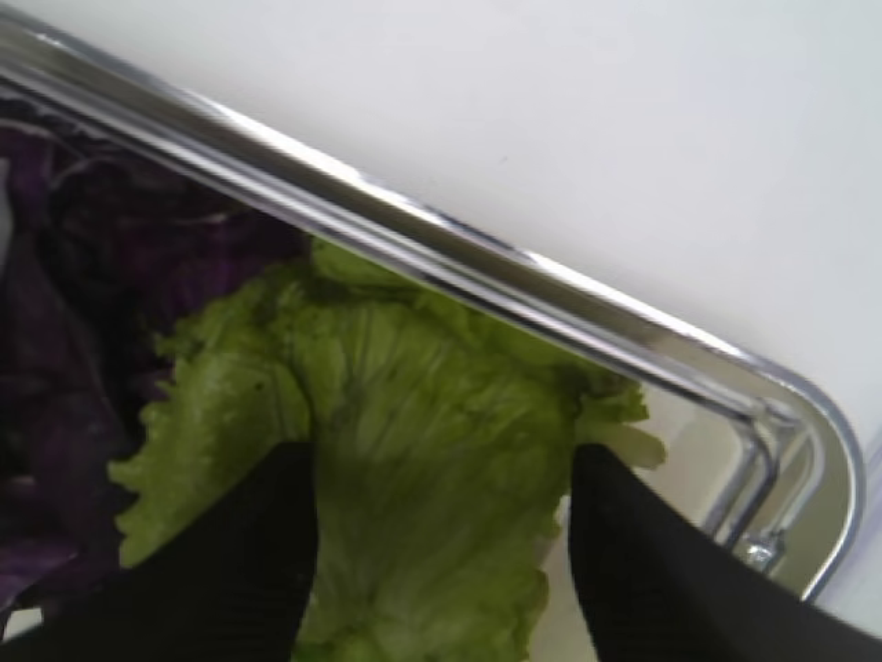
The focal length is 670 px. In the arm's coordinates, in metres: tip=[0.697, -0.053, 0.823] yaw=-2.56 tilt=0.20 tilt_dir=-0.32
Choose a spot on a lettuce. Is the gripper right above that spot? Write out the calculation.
Lettuce: at (412, 455)
Where the gripper would land: (450, 469)
Error right in the picture ~ -0.007 m
Error up in the picture ~ 0.002 m
Picture right, in the arm's axes = (cos(yaw), sin(yaw)) = (cos(-2.56), sin(-2.56)) = (-0.836, -0.549)
Picture up, in the arm's axes = (-sin(yaw), cos(yaw)) = (0.549, -0.836)
Move = error right * picture right + error up * picture up = -0.007 * (-0.836, -0.549) + 0.002 * (0.549, -0.836) = (0.007, 0.002) m
New position = tip + move = (0.697, -0.053) + (0.007, 0.002) = (0.704, -0.051) m
Length of the move = sqrt(0.007**2 + 0.002**2) = 0.007 m
Lined up (within 0.02 m)? 0.007 < 0.02, so yes
